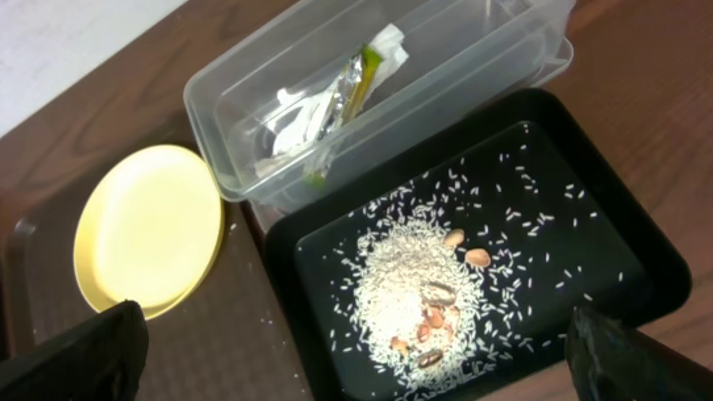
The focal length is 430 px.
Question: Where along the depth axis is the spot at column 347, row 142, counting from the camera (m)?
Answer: 0.320 m

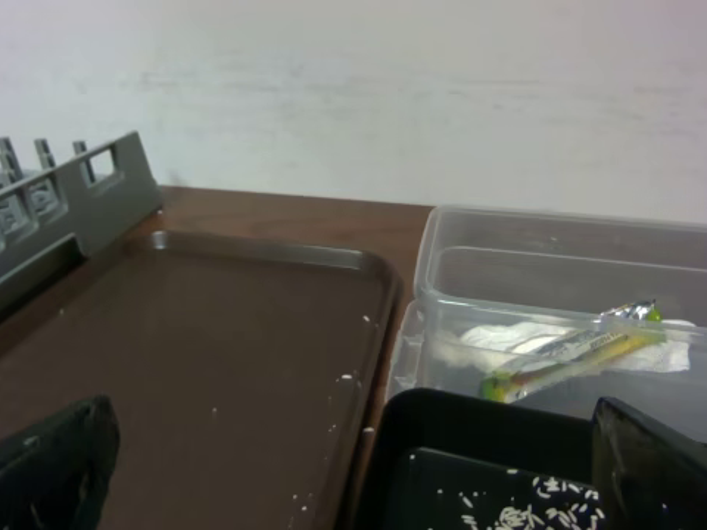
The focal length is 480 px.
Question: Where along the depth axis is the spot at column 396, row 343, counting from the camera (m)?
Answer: 0.365 m

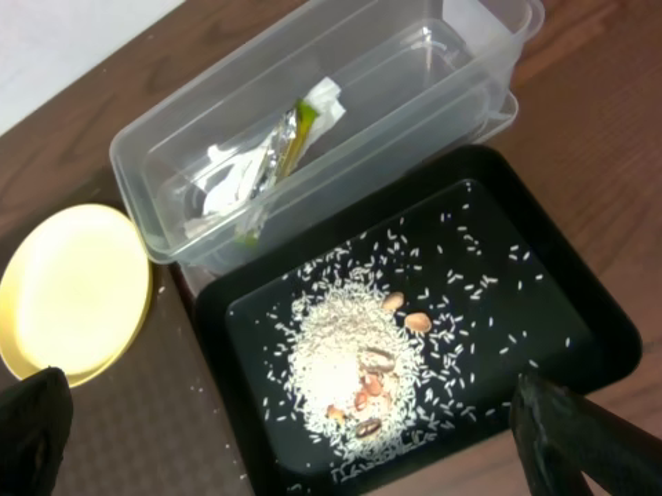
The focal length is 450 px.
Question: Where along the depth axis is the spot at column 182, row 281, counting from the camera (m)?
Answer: 0.410 m

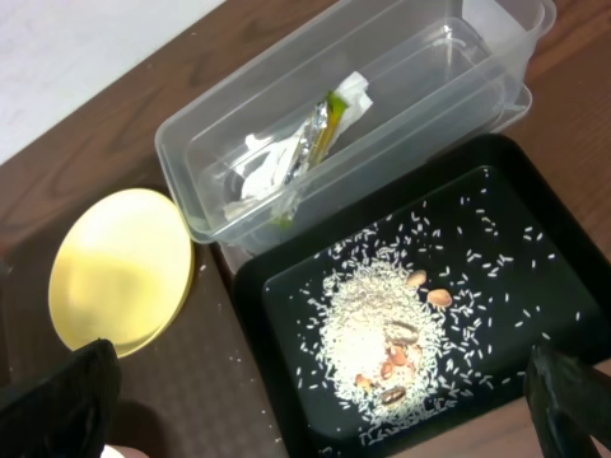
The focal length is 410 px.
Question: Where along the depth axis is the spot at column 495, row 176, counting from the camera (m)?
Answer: 0.352 m

